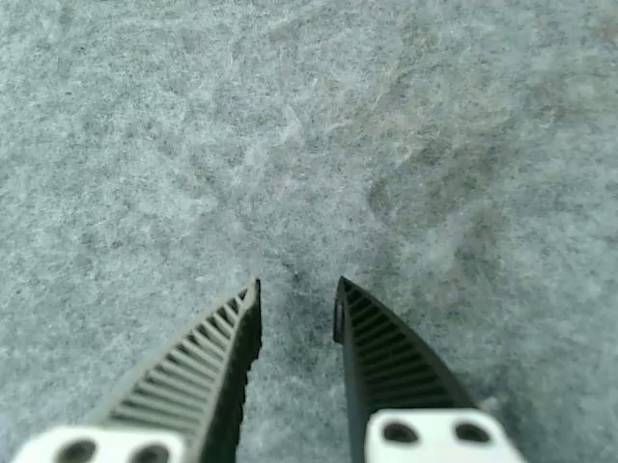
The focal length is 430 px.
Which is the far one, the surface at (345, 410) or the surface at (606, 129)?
the surface at (606, 129)
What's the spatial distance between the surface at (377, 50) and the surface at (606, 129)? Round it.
9cm
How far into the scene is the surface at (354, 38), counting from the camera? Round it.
18cm
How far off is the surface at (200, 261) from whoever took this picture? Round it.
15cm
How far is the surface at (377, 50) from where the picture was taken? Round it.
17cm
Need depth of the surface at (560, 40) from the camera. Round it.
17cm
